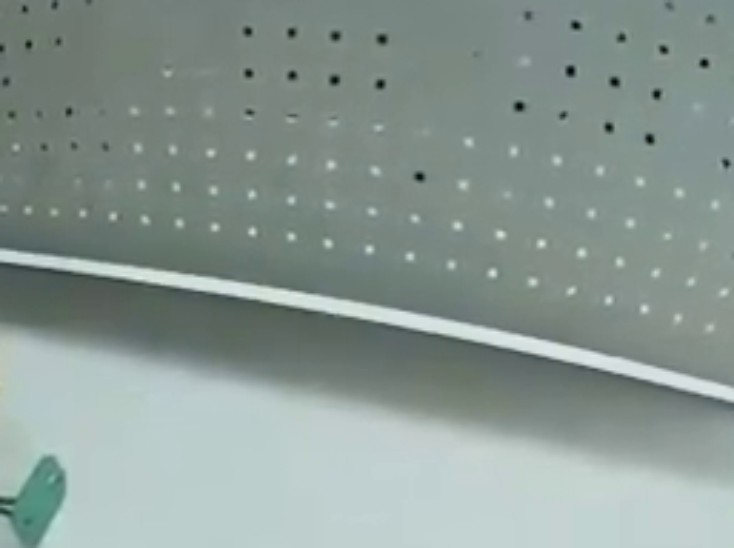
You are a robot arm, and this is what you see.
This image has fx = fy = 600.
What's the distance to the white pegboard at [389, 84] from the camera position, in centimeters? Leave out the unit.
32.8
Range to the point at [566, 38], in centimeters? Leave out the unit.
29.8
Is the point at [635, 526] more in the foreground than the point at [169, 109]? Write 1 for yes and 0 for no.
1
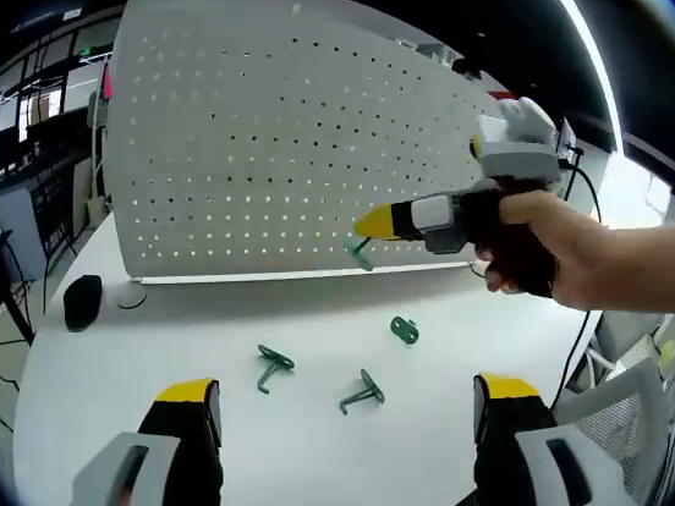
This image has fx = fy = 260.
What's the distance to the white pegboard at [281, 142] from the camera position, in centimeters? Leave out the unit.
29.0
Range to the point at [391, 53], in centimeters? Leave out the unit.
26.3
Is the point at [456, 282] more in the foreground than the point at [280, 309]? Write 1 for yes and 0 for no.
0
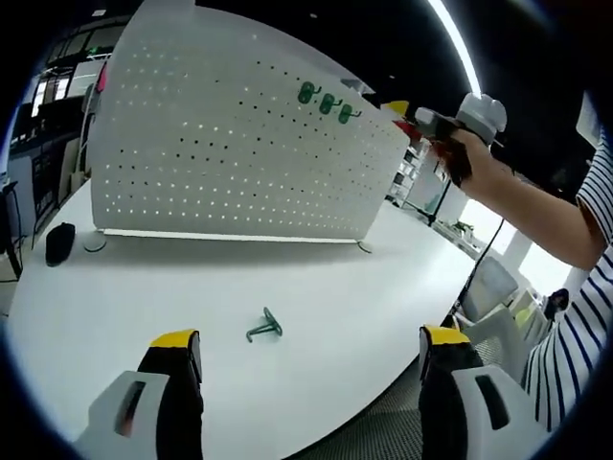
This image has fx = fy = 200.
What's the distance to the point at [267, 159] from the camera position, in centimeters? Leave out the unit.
34.2
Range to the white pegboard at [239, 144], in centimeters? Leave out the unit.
30.0
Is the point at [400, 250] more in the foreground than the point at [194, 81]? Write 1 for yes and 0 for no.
0
